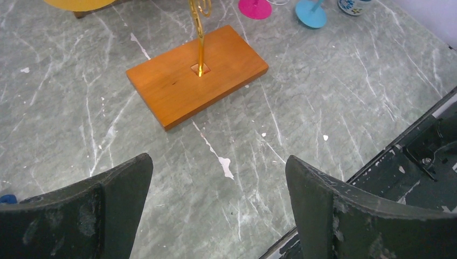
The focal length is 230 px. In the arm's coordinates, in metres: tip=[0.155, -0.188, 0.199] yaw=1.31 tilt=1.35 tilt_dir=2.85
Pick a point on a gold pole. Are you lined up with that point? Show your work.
Gold pole: at (195, 17)
Going straight down, the gripper lands at: (203, 204)
Gap right in the image ≈ -0.029 m
Gap up in the image ≈ 0.224 m
Image right, in the arm's axes = (cos(yaw), sin(yaw)) = (cos(1.31), sin(1.31)) = (0.258, 0.966)
Image up, in the arm's axes = (-sin(yaw), cos(yaw)) = (-0.966, 0.258)
Move = gap right × image right + gap up × image up = -0.029 × (0.258, 0.966) + 0.224 × (-0.966, 0.258) = (-0.224, 0.030) m
New position = tip + move = (0.155, -0.188) + (-0.224, 0.030) = (-0.069, -0.158) m
Distance to move = √((-0.224)² + 0.030²) = 0.226 m
Lined up (within 0.02 m)? 0.226 ≥ 0.02, so no
